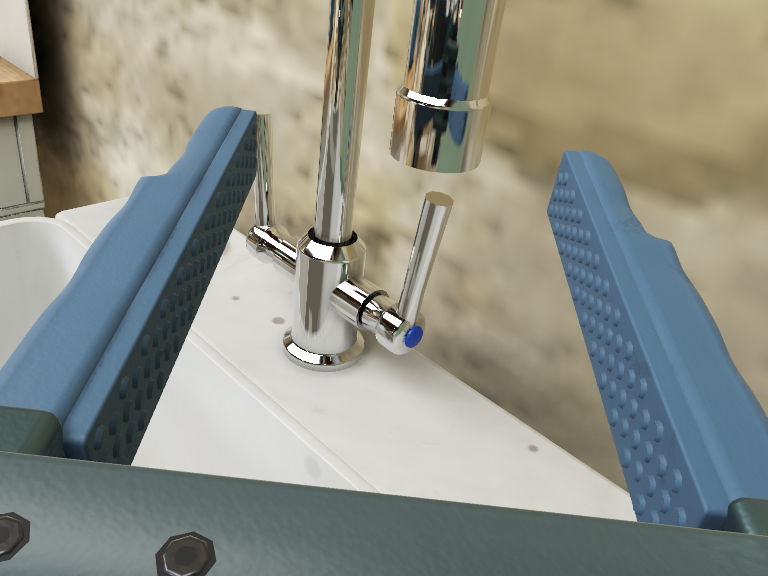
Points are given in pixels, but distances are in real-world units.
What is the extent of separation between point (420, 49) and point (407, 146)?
0.97 inches

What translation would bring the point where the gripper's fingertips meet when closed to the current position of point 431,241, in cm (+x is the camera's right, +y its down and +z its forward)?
(1.9, 0.6, 18.7)

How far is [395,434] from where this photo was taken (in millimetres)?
393

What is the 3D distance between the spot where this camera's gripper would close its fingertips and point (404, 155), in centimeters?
2.0

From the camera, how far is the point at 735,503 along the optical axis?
8.0 cm

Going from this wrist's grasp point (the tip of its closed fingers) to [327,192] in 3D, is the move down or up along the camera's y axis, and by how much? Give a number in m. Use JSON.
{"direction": "up", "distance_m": 0.024}

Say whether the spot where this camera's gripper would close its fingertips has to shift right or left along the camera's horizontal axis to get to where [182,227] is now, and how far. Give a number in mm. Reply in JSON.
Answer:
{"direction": "left", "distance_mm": 39}

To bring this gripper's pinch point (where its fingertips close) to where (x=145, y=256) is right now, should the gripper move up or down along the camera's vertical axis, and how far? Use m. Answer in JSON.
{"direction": "down", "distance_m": 0.025}

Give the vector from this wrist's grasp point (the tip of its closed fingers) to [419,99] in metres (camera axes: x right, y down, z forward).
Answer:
(0.004, -0.018, 0.011)

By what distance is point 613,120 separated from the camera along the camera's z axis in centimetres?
36.4

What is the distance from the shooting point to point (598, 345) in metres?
0.123

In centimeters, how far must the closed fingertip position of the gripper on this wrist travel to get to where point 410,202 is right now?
34.0

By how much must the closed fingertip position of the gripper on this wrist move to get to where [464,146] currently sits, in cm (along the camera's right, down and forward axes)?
(1.6, -0.7, 1.6)

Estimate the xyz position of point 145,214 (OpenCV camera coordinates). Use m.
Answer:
(-0.040, -0.012, 0.117)

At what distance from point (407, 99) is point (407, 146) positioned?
0.012 meters

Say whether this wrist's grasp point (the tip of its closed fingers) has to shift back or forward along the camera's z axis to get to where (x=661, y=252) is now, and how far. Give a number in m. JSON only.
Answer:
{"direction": "back", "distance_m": 0.039}

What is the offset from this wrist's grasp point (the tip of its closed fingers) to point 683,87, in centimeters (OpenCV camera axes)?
(13.8, -6.6, 16.7)

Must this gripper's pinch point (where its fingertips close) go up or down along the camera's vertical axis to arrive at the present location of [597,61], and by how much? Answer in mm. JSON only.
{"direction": "up", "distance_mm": 87}

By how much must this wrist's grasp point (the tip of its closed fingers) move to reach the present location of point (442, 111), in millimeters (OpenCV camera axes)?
(9, -14, 9)

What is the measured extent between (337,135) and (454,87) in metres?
0.206
